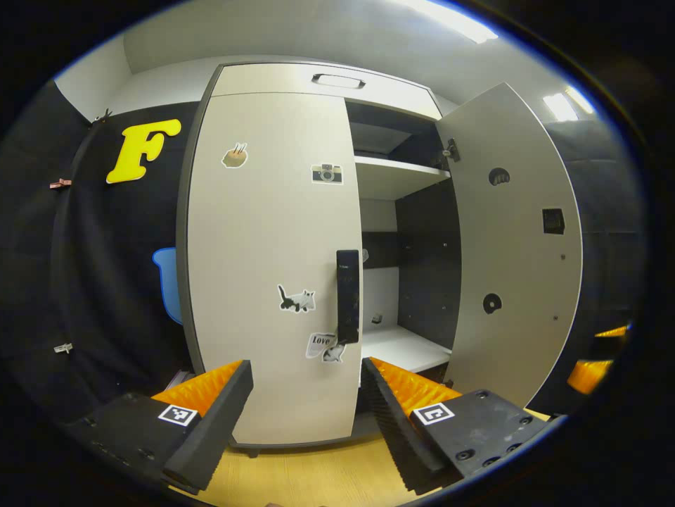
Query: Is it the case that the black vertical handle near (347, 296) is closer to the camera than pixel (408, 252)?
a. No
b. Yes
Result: b. Yes
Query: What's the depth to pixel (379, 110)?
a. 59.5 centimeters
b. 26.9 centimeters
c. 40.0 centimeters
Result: c. 40.0 centimeters
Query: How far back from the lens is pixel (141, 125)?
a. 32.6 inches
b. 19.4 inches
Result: b. 19.4 inches
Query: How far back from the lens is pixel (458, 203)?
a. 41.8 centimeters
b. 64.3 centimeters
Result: a. 41.8 centimeters
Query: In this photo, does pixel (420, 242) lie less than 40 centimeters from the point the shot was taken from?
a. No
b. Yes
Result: a. No
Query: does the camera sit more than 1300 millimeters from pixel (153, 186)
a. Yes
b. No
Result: b. No
